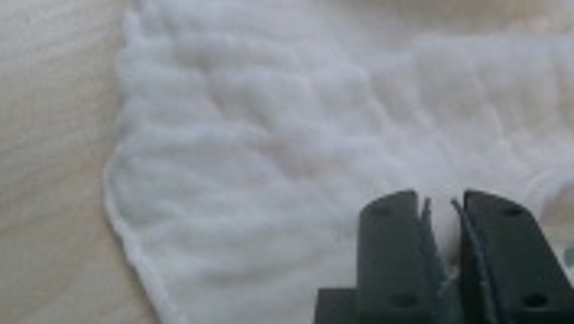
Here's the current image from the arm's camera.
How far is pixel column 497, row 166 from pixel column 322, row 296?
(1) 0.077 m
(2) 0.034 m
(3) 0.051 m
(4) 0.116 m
(1)
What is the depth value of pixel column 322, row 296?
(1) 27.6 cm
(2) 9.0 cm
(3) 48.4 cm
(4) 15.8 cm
(2)
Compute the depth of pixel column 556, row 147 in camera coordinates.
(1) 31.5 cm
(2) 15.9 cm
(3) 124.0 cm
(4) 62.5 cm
(2)
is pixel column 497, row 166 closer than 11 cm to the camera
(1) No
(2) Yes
(1)
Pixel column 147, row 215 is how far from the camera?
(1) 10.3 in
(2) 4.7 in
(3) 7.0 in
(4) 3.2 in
(2)
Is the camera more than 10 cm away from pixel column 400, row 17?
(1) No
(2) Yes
(2)
